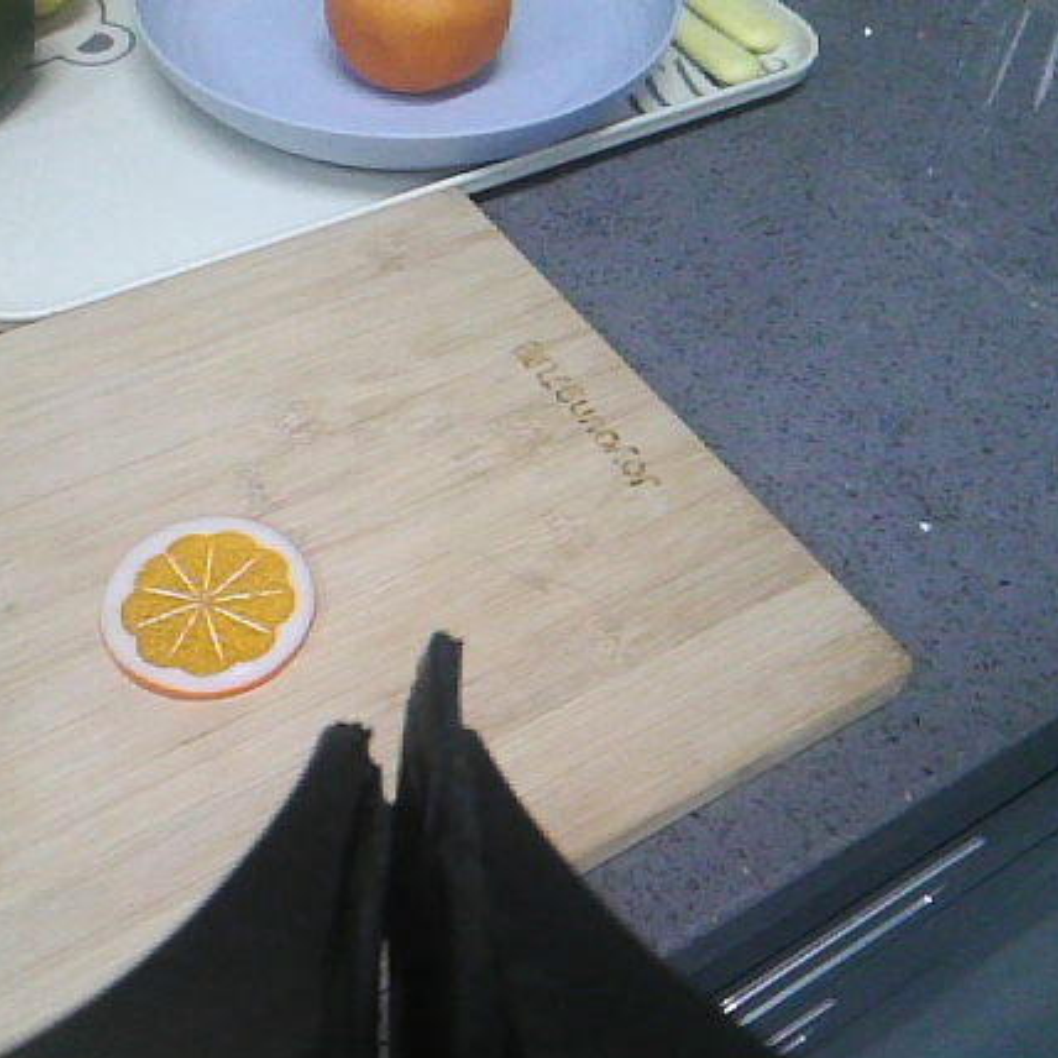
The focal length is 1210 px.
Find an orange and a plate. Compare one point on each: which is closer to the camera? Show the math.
Orange: pixel (414, 48), depth ≈ 46.9 cm
Plate: pixel (258, 63), depth ≈ 52.1 cm
Comparison: 46.9 < 52.1
Answer: orange
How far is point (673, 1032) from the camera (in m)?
0.070
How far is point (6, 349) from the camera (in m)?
0.391
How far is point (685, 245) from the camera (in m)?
0.445
